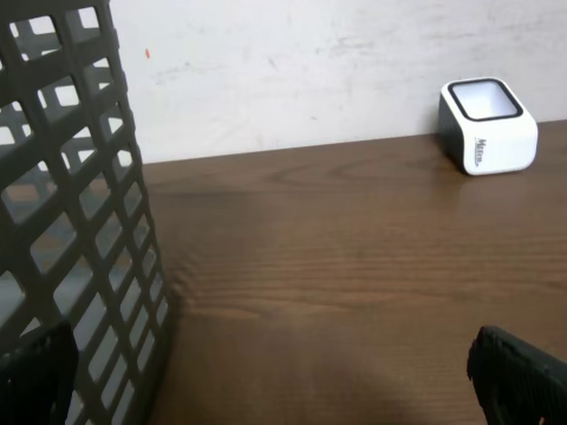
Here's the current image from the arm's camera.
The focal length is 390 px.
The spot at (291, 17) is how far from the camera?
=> 20.0 in from the camera.
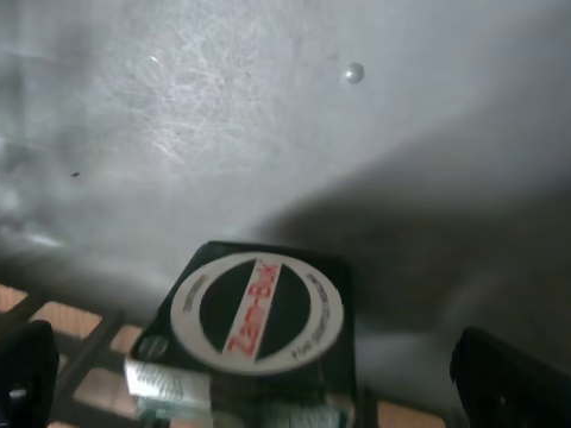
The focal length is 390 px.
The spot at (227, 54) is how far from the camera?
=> 5.2 in from the camera.
